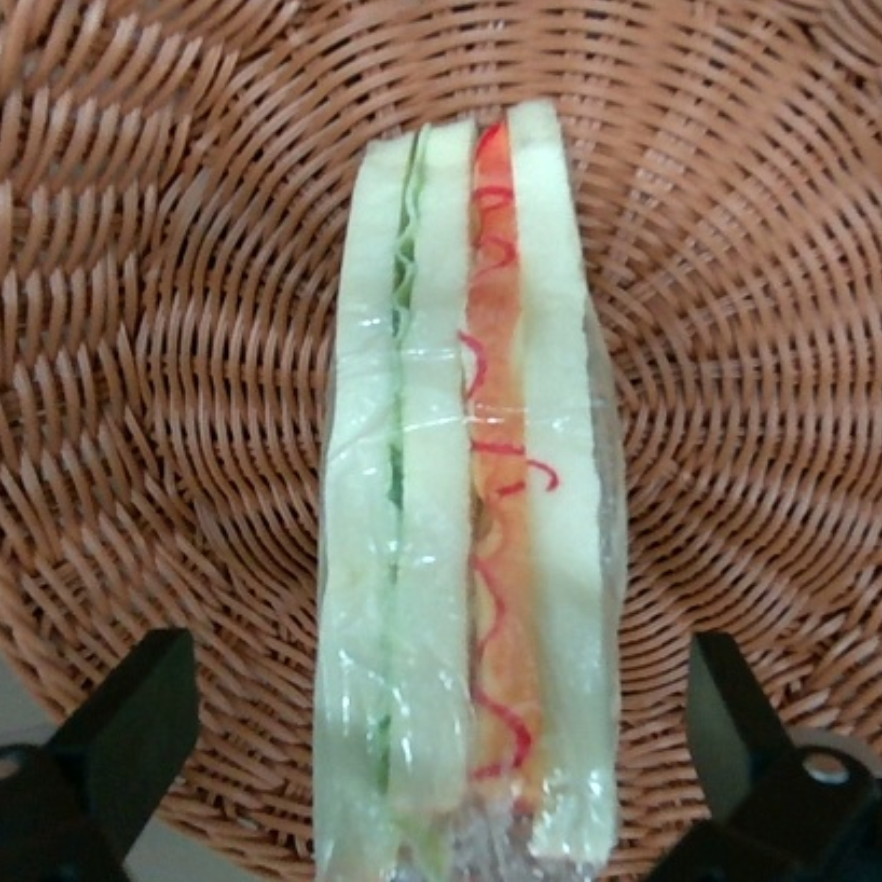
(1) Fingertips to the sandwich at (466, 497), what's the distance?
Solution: Roughly 38 mm.
